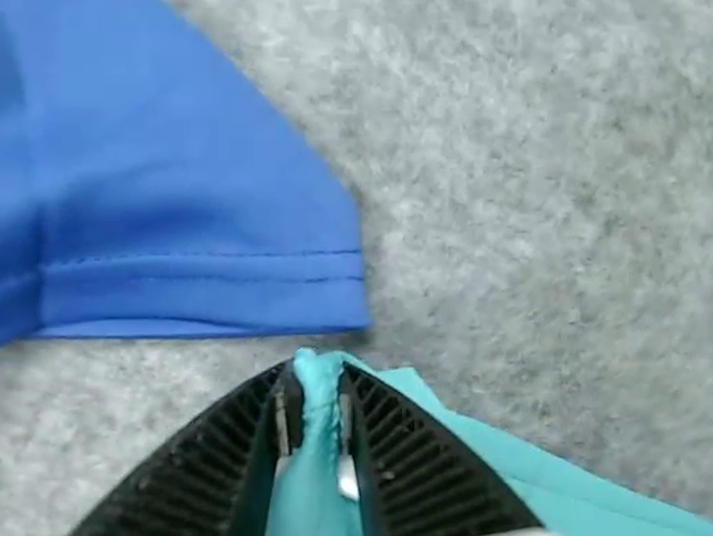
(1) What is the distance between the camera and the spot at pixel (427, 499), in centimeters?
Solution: 9 centimeters
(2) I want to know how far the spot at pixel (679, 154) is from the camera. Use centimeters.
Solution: 15 centimeters
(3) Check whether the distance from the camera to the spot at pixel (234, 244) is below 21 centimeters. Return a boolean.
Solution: true
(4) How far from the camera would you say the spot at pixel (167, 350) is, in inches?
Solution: 5 inches
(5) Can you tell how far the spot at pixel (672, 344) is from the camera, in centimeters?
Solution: 15 centimeters
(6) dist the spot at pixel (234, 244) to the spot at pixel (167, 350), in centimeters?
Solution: 3 centimeters
